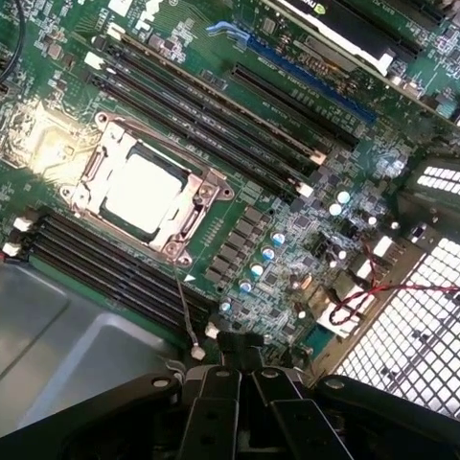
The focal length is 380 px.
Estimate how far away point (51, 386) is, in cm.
19.8
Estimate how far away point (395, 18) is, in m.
0.22
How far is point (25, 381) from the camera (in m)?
0.19
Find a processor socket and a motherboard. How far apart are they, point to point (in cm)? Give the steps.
Processor socket: at (135, 191), depth ≈ 24.8 cm
Motherboard: at (212, 153), depth ≈ 24.2 cm
Offset in the image plane ≈ 5.5 cm
Depth offset = 24.8 − 24.2 = 0.6 cm
Straight-line distance = √(offset in the image plane² + depth offset²) = √(5.5² + 0.6²) = 5.5 cm
